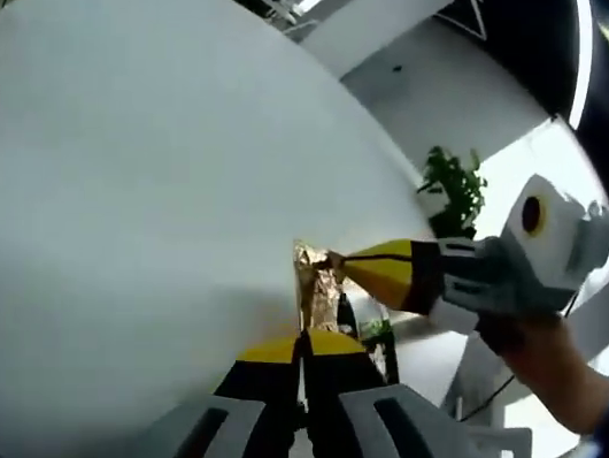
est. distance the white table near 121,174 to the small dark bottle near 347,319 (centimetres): 21.2
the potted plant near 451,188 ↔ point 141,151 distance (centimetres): 100.4
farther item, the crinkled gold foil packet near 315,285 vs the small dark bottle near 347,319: small dark bottle
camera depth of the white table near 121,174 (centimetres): 11.5
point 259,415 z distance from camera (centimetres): 5.2
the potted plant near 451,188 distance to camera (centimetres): 84.3
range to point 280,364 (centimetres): 8.0
